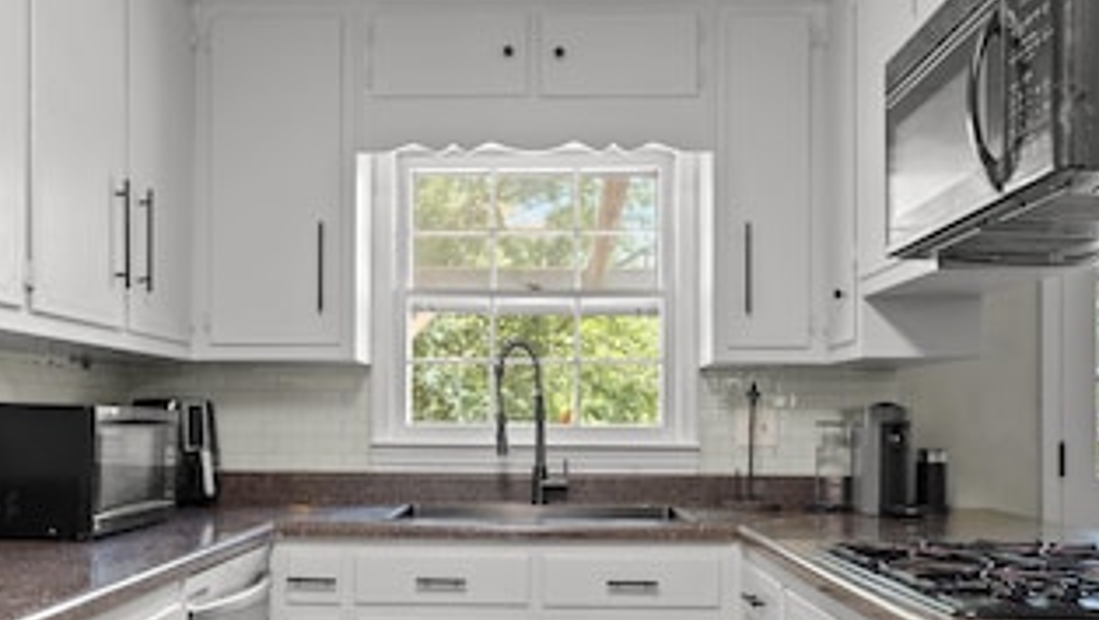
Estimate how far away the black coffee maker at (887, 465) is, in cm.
331.6
